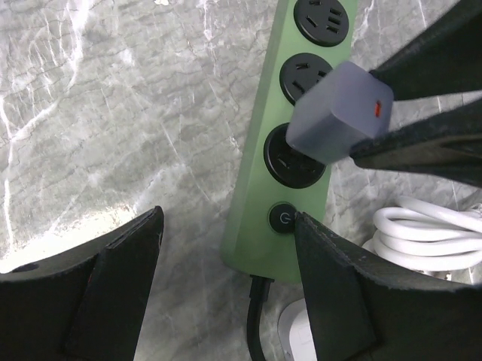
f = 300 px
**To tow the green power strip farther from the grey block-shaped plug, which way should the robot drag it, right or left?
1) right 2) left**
2

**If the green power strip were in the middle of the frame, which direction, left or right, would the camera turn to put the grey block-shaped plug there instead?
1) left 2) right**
2

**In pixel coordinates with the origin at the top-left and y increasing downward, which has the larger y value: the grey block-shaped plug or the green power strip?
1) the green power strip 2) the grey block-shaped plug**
1

